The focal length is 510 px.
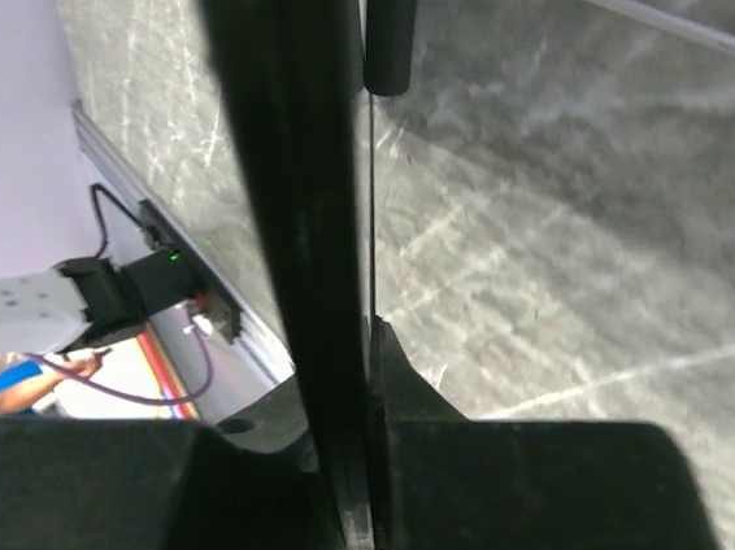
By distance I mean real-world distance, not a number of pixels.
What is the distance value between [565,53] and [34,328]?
0.477 meters

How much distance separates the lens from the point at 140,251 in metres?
0.684

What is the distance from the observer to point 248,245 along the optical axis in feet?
1.477

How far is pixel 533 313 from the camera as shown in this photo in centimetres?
24.0

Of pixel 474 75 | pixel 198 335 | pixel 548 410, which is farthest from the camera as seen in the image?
pixel 198 335

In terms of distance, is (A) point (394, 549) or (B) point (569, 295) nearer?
(A) point (394, 549)

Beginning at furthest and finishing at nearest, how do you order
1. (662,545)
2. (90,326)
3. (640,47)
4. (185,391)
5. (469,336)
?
1. (185,391)
2. (90,326)
3. (469,336)
4. (640,47)
5. (662,545)

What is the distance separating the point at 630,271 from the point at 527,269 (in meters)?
0.047

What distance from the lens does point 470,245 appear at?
252 mm

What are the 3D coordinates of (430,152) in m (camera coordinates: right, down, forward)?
(0.031, -0.060, 0.246)

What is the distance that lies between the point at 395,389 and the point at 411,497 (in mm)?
61

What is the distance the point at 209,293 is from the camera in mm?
549

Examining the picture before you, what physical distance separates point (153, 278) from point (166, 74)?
0.214m

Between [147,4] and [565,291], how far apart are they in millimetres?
386

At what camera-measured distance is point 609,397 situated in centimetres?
22.7

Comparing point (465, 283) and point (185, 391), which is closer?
point (465, 283)

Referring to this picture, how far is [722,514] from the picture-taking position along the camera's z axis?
0.208 m

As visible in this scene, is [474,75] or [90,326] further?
[90,326]

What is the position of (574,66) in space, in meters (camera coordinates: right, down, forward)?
(0.074, -0.075, 0.178)

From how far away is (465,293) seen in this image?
27.0 centimetres

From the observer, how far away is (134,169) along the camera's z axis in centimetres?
60.1

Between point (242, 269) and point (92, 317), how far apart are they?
0.508ft

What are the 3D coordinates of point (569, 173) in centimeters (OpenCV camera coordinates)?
(7.9, -4.0, 19.7)
